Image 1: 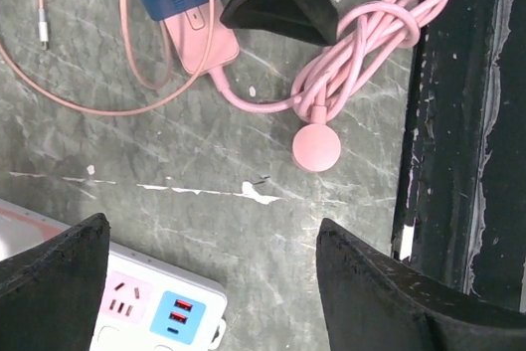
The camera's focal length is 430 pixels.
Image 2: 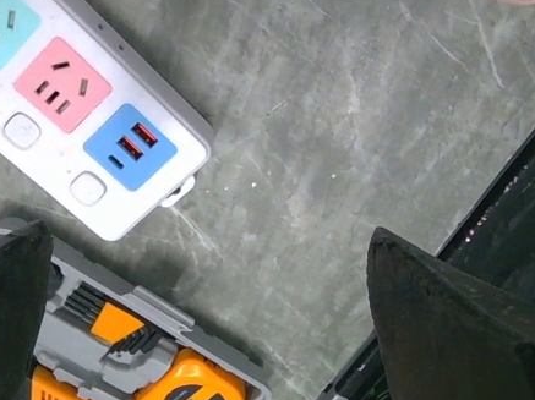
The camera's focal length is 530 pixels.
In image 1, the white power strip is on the left.
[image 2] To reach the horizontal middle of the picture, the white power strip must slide right.
